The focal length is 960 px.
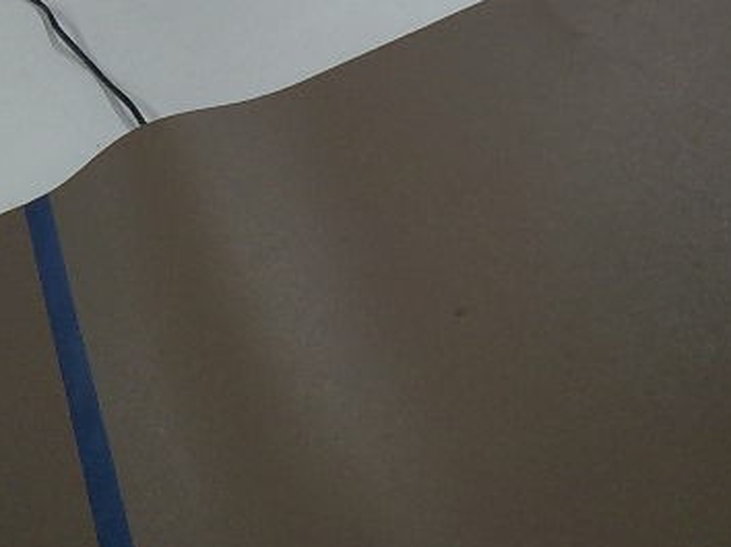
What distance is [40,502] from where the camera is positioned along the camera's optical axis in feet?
0.954

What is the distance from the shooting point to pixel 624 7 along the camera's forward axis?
34.5cm

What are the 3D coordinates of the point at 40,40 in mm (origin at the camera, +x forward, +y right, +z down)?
(566, -191, -137)

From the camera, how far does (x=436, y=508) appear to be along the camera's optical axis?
26.5 cm

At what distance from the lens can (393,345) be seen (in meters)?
0.293

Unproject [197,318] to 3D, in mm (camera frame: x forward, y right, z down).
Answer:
(314, -55, 15)

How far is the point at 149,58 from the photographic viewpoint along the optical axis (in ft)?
1.770

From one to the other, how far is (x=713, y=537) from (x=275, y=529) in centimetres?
11.8

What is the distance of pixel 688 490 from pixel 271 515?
0.376 ft

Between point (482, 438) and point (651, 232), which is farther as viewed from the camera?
point (651, 232)

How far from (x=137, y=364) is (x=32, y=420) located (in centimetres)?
3.8

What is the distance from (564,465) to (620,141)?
0.371 feet

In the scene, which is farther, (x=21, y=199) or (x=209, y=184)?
(x=21, y=199)

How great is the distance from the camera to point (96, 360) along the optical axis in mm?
313

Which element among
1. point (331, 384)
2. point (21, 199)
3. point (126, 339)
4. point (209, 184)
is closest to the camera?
point (331, 384)

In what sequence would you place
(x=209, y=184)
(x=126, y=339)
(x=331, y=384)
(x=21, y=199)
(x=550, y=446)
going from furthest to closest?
(x=21, y=199), (x=209, y=184), (x=126, y=339), (x=331, y=384), (x=550, y=446)

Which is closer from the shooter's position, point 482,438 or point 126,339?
point 482,438

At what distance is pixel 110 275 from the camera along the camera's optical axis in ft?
1.083

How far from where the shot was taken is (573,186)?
311 millimetres

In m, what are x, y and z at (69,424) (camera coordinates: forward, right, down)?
(0.303, -0.094, 0.048)

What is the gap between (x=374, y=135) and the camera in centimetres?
33.8

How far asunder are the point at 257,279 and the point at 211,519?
8.0cm

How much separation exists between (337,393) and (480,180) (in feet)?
0.285
